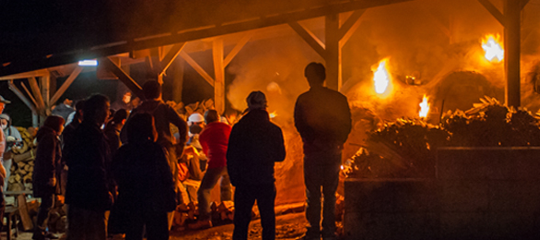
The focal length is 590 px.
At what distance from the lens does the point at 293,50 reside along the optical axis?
1891 cm

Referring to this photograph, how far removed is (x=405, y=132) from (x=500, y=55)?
913 centimetres

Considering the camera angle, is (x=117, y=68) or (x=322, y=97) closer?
(x=322, y=97)

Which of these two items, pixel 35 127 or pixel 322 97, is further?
pixel 35 127

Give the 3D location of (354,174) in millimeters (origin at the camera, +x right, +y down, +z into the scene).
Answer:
(1040, 677, 7195)

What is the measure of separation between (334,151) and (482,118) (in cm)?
204

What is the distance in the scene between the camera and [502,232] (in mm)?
6628

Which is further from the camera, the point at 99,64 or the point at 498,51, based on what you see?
the point at 498,51

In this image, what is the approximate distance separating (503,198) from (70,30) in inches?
218

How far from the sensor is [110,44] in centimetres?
758

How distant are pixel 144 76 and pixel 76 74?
106 inches

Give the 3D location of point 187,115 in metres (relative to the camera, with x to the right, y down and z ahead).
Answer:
(-2.31, -0.11, 16.55)

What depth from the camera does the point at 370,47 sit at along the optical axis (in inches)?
694

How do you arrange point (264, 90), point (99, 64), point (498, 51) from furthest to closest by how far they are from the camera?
point (264, 90) > point (498, 51) > point (99, 64)

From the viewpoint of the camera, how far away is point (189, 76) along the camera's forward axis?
1980cm

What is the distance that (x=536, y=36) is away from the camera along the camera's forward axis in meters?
14.6

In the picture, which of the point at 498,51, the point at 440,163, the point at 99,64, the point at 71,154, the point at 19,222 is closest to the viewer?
the point at 71,154

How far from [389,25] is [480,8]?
2.69 metres

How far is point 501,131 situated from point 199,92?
45.1 feet

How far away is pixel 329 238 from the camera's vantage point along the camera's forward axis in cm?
652

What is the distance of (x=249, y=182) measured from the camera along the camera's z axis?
5811 millimetres

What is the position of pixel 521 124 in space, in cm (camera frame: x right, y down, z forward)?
(304, 5, 706)

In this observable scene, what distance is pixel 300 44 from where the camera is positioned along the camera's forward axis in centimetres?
1865
